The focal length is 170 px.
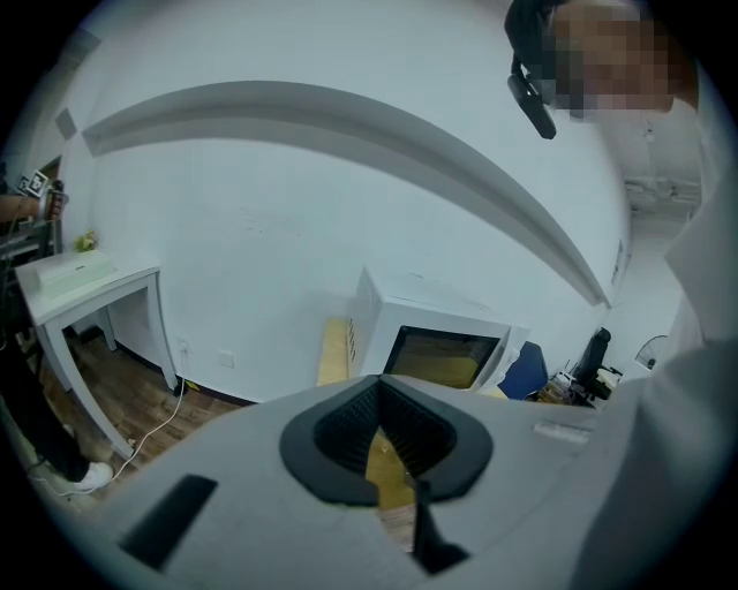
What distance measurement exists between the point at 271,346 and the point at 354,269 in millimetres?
512

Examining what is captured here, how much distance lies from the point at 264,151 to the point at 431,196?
0.674 metres

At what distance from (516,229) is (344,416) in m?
1.103

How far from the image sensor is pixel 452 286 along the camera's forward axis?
2.528 feet

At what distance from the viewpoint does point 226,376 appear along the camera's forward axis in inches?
27.96

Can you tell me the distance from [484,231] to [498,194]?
20.0cm

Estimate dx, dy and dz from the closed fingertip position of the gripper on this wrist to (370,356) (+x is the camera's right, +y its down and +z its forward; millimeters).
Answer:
(-11, 60, 186)

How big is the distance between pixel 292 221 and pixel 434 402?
2.219 ft

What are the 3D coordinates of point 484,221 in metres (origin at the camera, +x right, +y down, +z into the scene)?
(0.529, -0.334, 0.703)

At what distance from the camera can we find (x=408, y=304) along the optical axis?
0.917 ft

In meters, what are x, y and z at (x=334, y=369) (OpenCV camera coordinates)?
(-0.098, 0.201, 0.427)

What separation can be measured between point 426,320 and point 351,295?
1.469ft

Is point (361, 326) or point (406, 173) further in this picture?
point (406, 173)

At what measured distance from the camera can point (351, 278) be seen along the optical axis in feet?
2.225

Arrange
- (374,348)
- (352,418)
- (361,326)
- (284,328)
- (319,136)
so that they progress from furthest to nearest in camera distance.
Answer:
1. (284,328)
2. (319,136)
3. (361,326)
4. (374,348)
5. (352,418)

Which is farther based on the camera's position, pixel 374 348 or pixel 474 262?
pixel 474 262

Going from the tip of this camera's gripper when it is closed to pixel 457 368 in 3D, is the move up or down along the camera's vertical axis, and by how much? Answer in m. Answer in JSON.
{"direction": "down", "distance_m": 0.121}

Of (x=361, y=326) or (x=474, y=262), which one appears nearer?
(x=361, y=326)

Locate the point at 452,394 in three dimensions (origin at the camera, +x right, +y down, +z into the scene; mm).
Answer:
(42, 54, 80)

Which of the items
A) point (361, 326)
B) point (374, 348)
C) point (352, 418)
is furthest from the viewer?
point (361, 326)

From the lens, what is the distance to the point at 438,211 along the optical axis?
657mm

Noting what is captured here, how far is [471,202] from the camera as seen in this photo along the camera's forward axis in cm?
66.6

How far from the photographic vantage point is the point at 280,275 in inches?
24.66

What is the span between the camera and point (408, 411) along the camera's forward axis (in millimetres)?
79

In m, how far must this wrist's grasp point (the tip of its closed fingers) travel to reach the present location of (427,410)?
0.045

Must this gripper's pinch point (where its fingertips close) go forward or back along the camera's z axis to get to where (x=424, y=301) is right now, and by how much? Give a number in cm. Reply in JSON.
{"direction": "forward", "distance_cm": 21.2}

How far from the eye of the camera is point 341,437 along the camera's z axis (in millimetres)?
70
